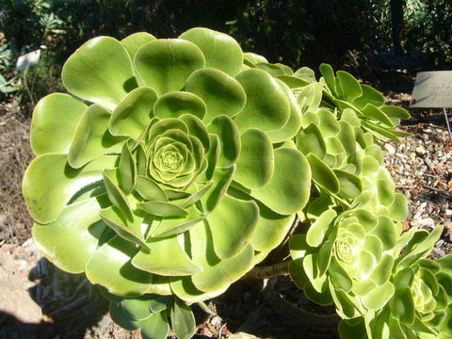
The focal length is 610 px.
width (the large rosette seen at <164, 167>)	11.8 inches
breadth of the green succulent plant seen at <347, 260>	5.2 inches
